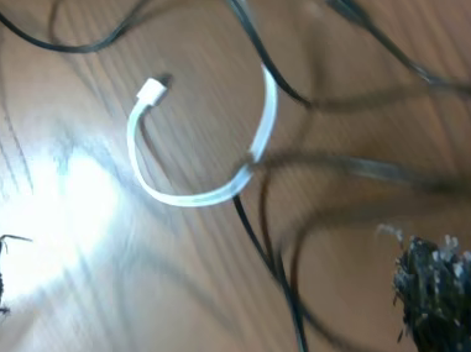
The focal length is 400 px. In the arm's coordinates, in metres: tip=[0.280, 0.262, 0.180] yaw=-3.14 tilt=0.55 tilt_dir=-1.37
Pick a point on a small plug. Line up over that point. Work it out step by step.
Small plug: at (156, 93)
Spot straight below the gripper: (220, 217)
Gap right in the image ≈ -0.047 m
Gap up in the image ≈ 0.089 m
Image right, in the arm's axes = (cos(yaw), sin(yaw)) = (cos(-3.14), sin(-3.14)) = (-1.000, -0.002)
Image up, in the arm's axes = (-sin(yaw), cos(yaw)) = (0.002, -1.000)
Move = gap right × image right + gap up × image up = -0.047 × (-1.000, -0.002) + 0.089 × (0.002, -1.000) = (0.047, -0.089) m
Target = tip + move = (0.280, 0.262) + (0.047, -0.089) = (0.327, 0.173) m
Length of the move = √(0.047² + (-0.089)²) = 0.101 m
Lined up before the move (within 0.02 m)? 0.101 ≥ 0.02, so no
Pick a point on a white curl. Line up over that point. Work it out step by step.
White curl: at (189, 200)
Spot straight below the gripper: (220, 217)
Gap right in the image ≈ -0.022 m
Gap up in the image ≈ 0.011 m
Image right, in the arm's axes = (cos(yaw), sin(yaw)) = (cos(-3.14), sin(-3.14)) = (-1.000, -0.002)
Image up, in the arm's axes = (-sin(yaw), cos(yaw)) = (0.002, -1.000)
Move = gap right × image right + gap up × image up = -0.022 × (-1.000, -0.002) + 0.011 × (0.002, -1.000) = (0.022, -0.011) m
Target = tip + move = (0.280, 0.262) + (0.022, -0.011) = (0.302, 0.251) m
Length of the move = √(0.022² + (-0.011)²) = 0.025 m
Lined up before the move (within 0.02 m)? 0.025 ≥ 0.02, so no
